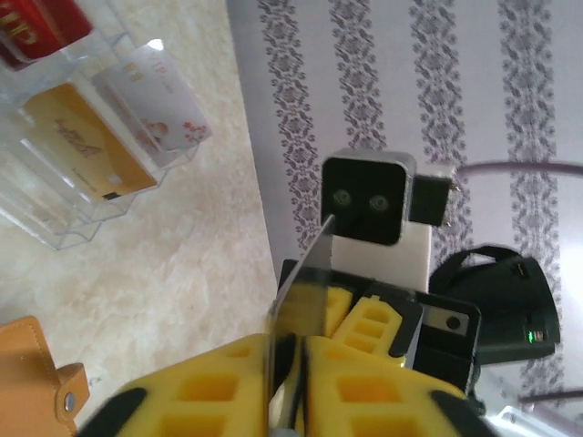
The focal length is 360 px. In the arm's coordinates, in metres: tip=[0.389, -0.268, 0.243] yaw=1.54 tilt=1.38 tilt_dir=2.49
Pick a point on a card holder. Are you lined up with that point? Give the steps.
Card holder: at (27, 374)
Spot straight below the gripper: left of the picture
Offset right in the picture: about 0.080 m
Offset up in the picture: about 0.001 m
Picture right, in the arm's axes = (cos(yaw), sin(yaw)) = (cos(1.54), sin(1.54)) = (0.031, 1.000)
Picture up, in the arm's axes = (-sin(yaw), cos(yaw)) = (-1.000, 0.031)
Move = offset right * picture right + offset up * picture up = 0.080 * (0.031, 1.000) + 0.001 * (-1.000, 0.031) = (0.001, 0.080) m
Goal = tip + move = (0.389, -0.268) + (0.001, 0.080) = (0.390, -0.188) m
Length of the move = sqrt(0.001^2 + 0.080^2) = 0.080 m
Lined up (within 0.02 m)? 0.080 >= 0.02, so no
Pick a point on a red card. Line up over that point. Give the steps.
Red card: at (36, 27)
Spot straight below the gripper: left of the picture
Offset right in the picture: about -0.016 m (as if seen from straight overhead; perspective puts the point's pixel right of the landing spot)
Offset up in the picture: about 0.177 m
Picture right, in the arm's axes = (cos(yaw), sin(yaw)) = (cos(1.54), sin(1.54)) = (0.031, 1.000)
Picture up, in the arm's axes = (-sin(yaw), cos(yaw)) = (-1.000, 0.031)
Move = offset right * picture right + offset up * picture up = -0.016 * (0.031, 1.000) + 0.177 * (-1.000, 0.031) = (-0.177, -0.011) m
Goal = tip + move = (0.389, -0.268) + (-0.177, -0.011) = (0.212, -0.279) m
Length of the move = sqrt((-0.177)^2 + (-0.011)^2) = 0.177 m
Lined up before the move (within 0.02 m)? 0.177 >= 0.02, so no
